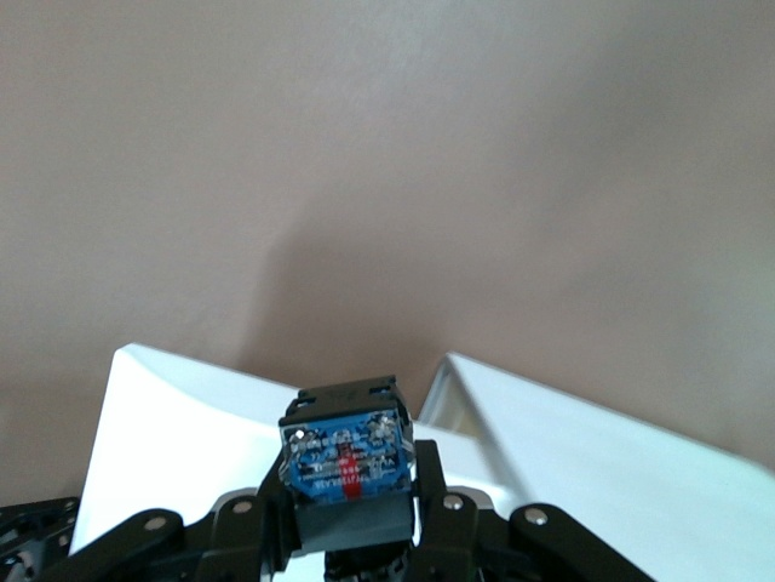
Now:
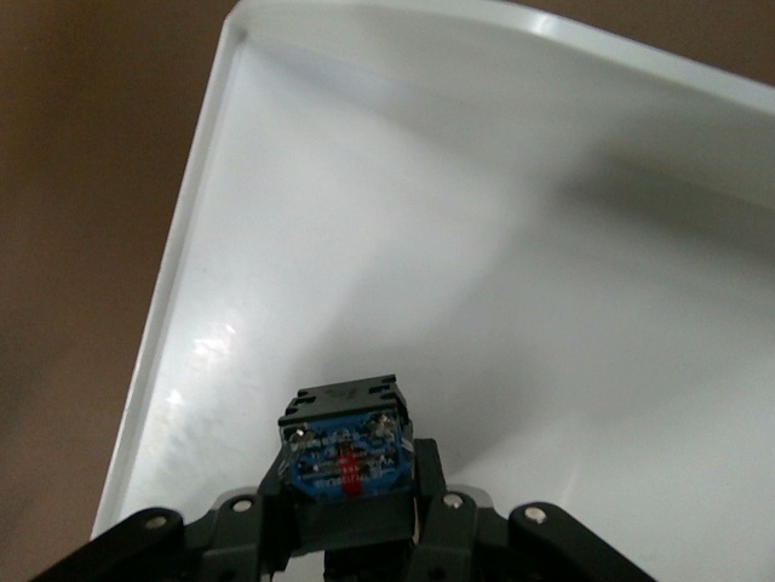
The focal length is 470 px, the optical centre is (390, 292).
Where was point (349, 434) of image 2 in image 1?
moved
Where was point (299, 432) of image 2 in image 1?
moved
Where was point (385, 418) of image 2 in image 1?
moved
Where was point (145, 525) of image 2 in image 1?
on the gripper
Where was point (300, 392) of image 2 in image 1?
on the gripper
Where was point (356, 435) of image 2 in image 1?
moved
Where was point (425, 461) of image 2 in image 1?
on the gripper
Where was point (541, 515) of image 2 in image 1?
on the gripper
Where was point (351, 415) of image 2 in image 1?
moved
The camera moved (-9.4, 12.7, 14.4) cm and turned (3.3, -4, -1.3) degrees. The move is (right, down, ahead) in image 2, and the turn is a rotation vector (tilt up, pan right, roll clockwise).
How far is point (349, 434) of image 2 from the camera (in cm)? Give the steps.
Match in image 1: it moved, so can't triangulate
Depth by eye ≈ 13.1 cm
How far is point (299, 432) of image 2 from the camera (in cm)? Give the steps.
Match in image 1: it moved, so can't triangulate
Depth by eye ≈ 13.2 cm
